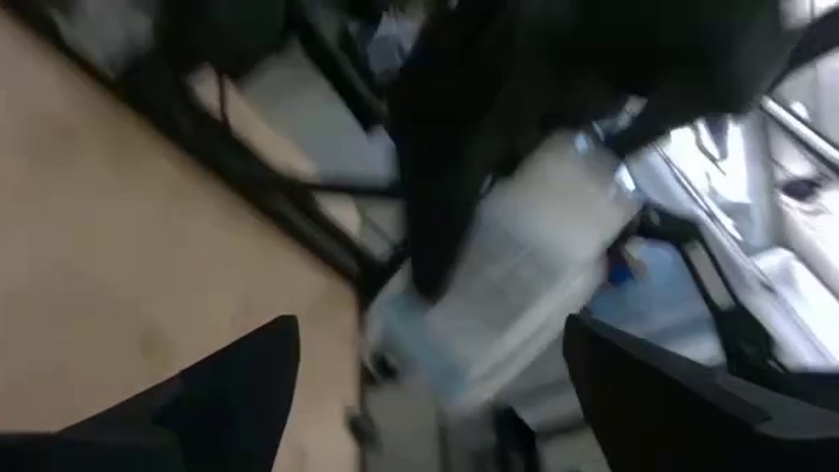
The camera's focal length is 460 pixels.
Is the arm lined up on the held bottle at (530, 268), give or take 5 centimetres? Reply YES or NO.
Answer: YES
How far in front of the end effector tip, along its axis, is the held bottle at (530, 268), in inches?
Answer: 2.0 inches
